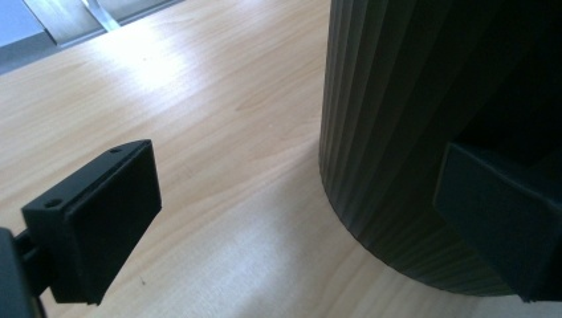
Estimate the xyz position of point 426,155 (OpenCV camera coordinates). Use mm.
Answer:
(50, -1, 99)

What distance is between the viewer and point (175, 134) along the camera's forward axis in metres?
0.258

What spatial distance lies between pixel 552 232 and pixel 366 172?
9.3cm

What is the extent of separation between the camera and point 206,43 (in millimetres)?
335

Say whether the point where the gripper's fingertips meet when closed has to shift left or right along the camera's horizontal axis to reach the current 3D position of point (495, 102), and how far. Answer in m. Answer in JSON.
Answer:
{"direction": "right", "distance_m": 0.051}

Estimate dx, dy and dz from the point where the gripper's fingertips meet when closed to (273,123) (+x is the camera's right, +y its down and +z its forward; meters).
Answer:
(-0.011, -0.028, 0.157)

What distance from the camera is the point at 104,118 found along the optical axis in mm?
270

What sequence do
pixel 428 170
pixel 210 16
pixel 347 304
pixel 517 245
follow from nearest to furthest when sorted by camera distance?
pixel 517 245
pixel 428 170
pixel 347 304
pixel 210 16

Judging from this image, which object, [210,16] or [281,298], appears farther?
[210,16]

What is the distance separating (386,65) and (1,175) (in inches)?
11.92

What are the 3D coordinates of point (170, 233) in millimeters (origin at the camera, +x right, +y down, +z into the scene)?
(-80, 54, 207)

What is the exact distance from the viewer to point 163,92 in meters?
0.289

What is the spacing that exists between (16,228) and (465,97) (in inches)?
11.28

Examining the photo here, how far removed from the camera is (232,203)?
0.723ft

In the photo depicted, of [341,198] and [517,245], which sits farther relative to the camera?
[341,198]

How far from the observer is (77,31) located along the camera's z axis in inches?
54.82

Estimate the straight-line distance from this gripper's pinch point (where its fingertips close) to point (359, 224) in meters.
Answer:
0.103

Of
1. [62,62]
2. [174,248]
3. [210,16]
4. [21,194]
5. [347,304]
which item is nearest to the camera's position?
[347,304]

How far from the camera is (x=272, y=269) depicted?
0.193 m

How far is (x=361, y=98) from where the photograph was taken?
0.115 metres

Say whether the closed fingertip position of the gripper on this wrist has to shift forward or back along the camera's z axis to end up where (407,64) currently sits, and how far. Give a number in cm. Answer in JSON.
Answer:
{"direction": "back", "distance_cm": 2.3}

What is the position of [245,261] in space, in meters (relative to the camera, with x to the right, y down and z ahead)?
(-0.024, 0.070, 0.196)

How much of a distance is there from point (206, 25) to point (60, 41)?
1427mm

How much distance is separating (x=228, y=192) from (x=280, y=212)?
0.044 metres

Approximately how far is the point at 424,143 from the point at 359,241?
0.400ft

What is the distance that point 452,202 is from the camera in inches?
3.27

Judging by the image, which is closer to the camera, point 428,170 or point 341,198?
point 428,170
